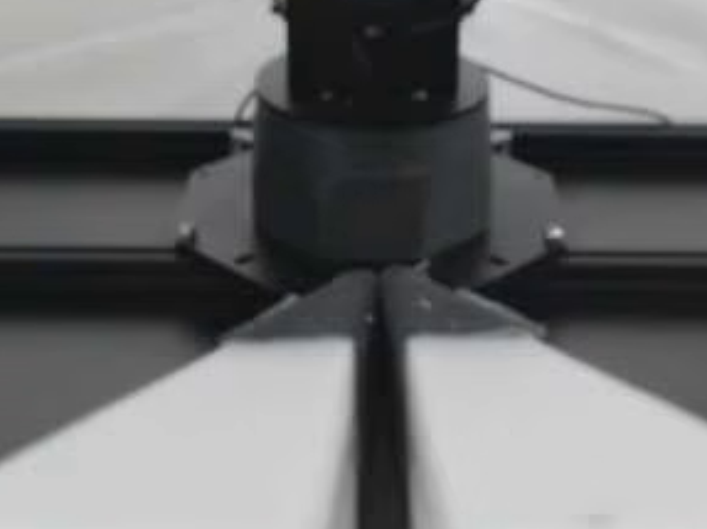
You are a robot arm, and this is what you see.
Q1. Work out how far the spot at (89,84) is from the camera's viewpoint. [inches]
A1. ~43.0 inches.

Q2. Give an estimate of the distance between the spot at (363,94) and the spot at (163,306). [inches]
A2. ~5.7 inches.

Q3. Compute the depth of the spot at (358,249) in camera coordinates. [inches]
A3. ~30.4 inches.

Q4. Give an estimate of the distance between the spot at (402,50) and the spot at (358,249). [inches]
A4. ~3.9 inches.

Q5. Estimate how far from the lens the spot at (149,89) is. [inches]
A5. ~42.9 inches.

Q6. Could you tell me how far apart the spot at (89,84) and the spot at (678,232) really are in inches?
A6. ~17.6 inches.

